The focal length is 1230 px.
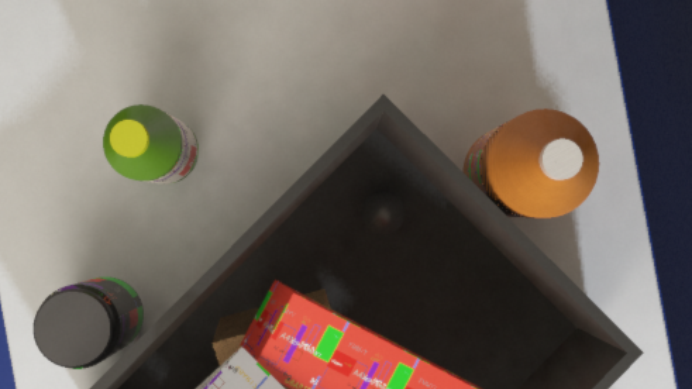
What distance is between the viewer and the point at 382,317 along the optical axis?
1216 millimetres

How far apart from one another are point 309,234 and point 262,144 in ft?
0.33

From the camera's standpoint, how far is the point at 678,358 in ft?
6.66

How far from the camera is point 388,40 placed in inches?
48.14

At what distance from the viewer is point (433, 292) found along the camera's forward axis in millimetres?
1216

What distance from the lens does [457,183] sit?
3.291ft

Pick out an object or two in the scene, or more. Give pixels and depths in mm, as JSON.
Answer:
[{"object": "box", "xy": [372, 379], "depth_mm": 1004}, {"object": "bottle", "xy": [536, 164], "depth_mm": 936}, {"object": "jar", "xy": [88, 322], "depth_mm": 1065}]

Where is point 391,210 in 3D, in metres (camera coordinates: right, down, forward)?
(0.043, 0.015, 1.176)

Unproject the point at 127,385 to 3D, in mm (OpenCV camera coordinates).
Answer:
(-213, 186, 1214)

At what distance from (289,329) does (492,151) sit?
0.707 feet

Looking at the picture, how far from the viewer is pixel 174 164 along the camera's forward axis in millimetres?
1083

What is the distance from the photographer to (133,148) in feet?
3.32

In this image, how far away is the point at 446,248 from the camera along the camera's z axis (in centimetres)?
121.7

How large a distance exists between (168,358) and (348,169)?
25.5 cm

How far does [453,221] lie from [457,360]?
0.14 meters
